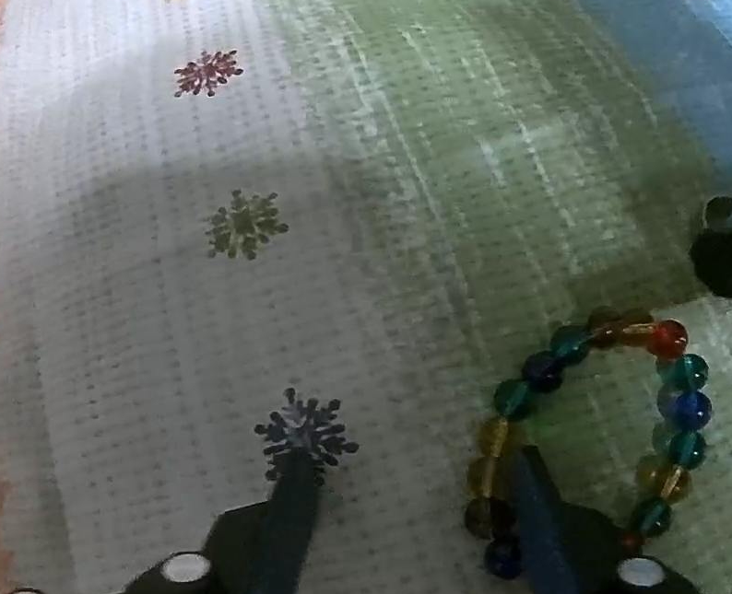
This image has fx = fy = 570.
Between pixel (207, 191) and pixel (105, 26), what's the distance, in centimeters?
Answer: 10.1 cm
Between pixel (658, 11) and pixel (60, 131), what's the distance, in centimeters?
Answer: 21.6 cm
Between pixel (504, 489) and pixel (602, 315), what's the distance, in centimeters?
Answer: 4.9 cm
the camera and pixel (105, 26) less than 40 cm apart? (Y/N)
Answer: Y
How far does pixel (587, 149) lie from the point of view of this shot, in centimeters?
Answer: 14.9 cm
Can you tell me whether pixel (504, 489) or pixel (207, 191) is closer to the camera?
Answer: pixel (504, 489)
